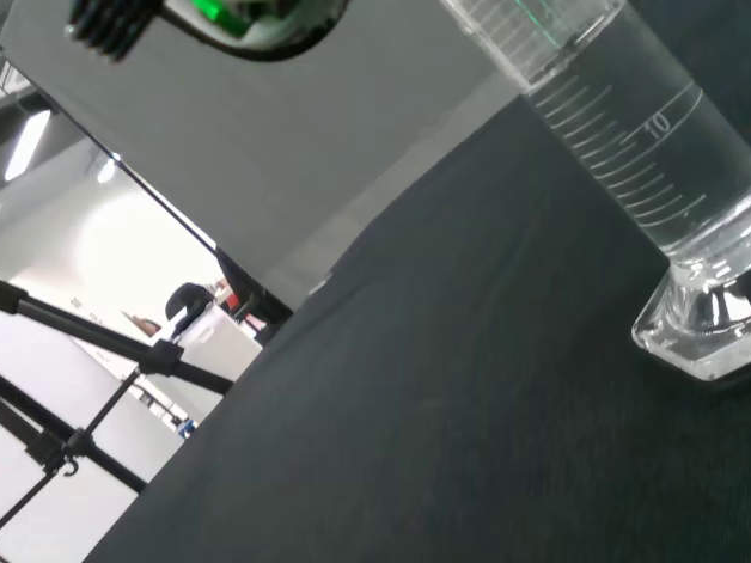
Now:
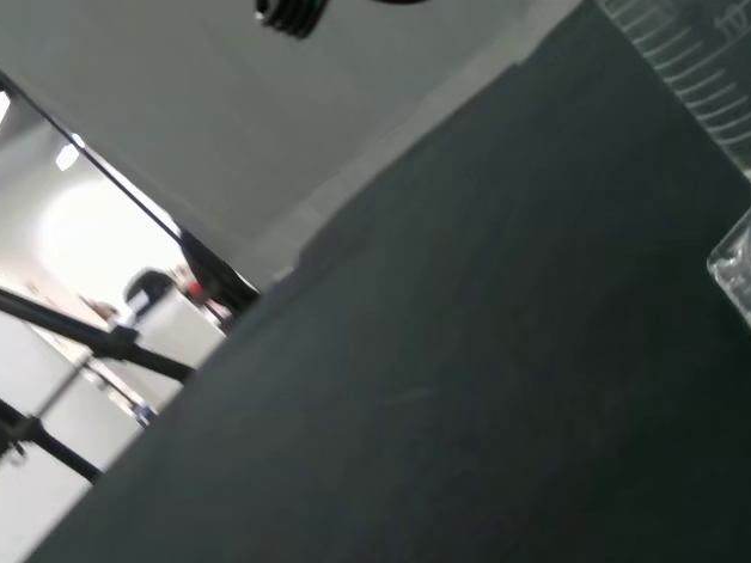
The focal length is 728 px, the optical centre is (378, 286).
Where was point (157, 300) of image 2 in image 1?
[198, 315]
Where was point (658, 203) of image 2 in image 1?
[637, 233]
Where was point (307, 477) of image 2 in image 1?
[335, 482]
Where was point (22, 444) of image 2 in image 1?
[75, 458]
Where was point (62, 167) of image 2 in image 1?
[101, 180]
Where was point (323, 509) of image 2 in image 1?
[348, 510]
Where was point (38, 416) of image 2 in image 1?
[89, 431]
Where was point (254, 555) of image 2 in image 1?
[289, 551]
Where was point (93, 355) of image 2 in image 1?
[139, 370]
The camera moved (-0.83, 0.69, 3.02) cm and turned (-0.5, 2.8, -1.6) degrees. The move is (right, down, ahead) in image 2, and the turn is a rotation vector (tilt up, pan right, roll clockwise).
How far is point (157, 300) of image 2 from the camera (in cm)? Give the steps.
Match in image 1: (198, 315)
Lens distortion: small
With the camera's turn undone = (198, 315) rotated by (0.5, -2.8, 1.6) degrees = (159, 303)
Disparity in y = 303 - 300 = 3 px, too small to triangulate
Depth by eye ≈ 268.5 cm
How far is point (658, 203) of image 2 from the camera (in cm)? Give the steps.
Match in image 1: (637, 233)
Lens distortion: small
With the camera's turn undone = (637, 233) rotated by (0.5, -2.8, 1.6) degrees = (599, 234)
Disparity in x = 599 - 658 = -59 px
Pixels from centre = 599 - 378 = 221 px
Depth = (focal length · move right - pixels from centre · move ahead) / disparity = (728 · (-0.83) - 221 · 3.02) / (-59) = (-604.24 - 667.42) / (-59) = -1271.66 / (-59) = 21.6 cm
